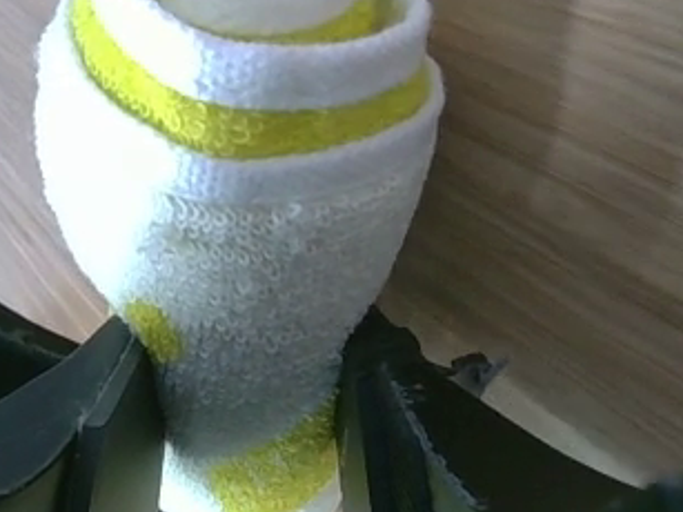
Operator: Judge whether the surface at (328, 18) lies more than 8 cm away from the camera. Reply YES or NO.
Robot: YES
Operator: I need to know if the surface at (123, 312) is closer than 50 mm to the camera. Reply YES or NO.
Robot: NO
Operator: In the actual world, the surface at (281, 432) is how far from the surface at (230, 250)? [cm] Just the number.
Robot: 3.8
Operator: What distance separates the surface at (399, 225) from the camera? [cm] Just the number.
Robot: 11.7
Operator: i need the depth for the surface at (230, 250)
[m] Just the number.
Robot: 0.107
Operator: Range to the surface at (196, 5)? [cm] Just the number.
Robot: 9.9
